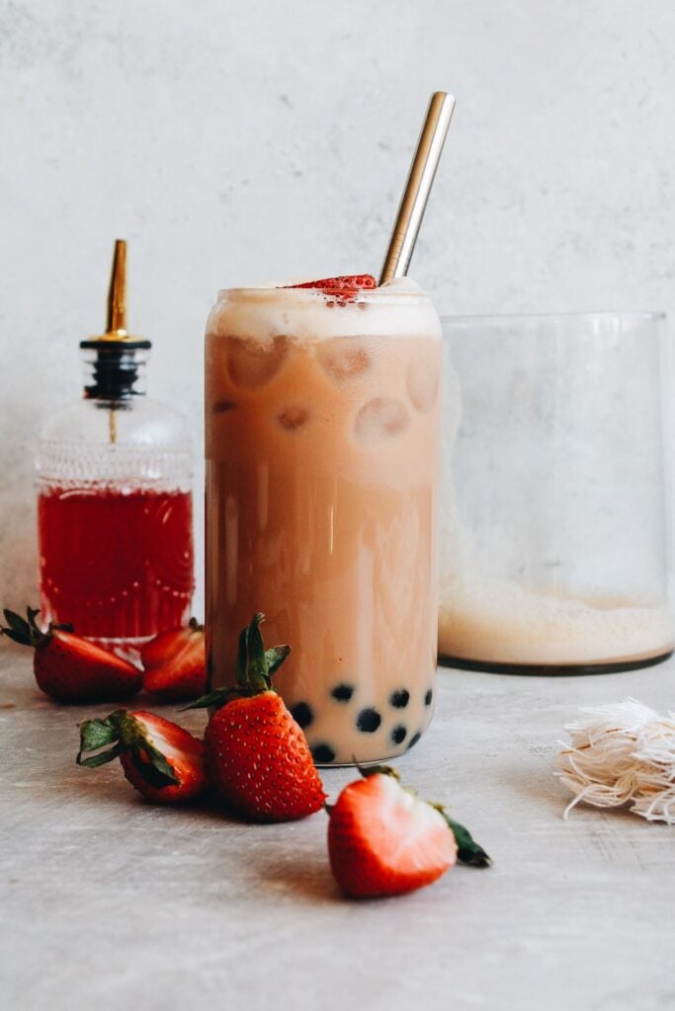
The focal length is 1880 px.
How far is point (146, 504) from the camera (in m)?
0.656
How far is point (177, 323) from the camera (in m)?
0.703
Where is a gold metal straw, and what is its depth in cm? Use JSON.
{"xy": [418, 186], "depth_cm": 54.0}
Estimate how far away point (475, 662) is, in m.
0.649
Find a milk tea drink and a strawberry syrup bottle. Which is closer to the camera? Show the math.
Milk tea drink: at (327, 505), depth ≈ 51.7 cm
Strawberry syrup bottle: at (116, 498), depth ≈ 65.3 cm
Comparison: 51.7 < 65.3
Answer: milk tea drink
